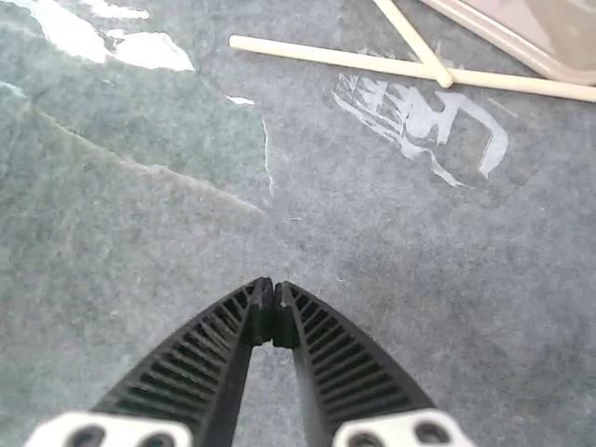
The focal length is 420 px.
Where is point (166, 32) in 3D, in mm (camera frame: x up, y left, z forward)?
(89, 61, 204)

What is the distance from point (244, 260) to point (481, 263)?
93 millimetres

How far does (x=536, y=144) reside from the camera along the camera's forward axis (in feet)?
0.552

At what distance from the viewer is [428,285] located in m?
0.162

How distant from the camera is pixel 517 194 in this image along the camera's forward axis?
16.5cm

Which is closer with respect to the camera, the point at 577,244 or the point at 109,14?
the point at 577,244

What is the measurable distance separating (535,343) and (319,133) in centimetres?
11.5

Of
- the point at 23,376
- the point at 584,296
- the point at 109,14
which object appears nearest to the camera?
the point at 584,296

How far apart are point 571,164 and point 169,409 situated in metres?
0.166

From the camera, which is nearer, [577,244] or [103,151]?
[577,244]

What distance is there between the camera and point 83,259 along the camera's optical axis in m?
0.183

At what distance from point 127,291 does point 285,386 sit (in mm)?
76

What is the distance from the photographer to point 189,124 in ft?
0.625

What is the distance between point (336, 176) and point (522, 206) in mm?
73

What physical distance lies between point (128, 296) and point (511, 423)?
15.3cm

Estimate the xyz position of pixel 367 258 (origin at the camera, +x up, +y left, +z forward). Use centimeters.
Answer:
(-1.6, -2.9, 16.7)

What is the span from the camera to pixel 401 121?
0.178 meters

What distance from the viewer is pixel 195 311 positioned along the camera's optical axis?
6.76 inches

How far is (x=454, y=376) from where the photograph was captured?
0.506 ft

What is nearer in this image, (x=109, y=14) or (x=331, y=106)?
(x=331, y=106)

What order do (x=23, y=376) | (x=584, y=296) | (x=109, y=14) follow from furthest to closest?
(x=109, y=14) → (x=23, y=376) → (x=584, y=296)

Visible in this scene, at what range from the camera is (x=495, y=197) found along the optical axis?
0.166 m

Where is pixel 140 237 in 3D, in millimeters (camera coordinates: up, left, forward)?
(-8, 66, 182)
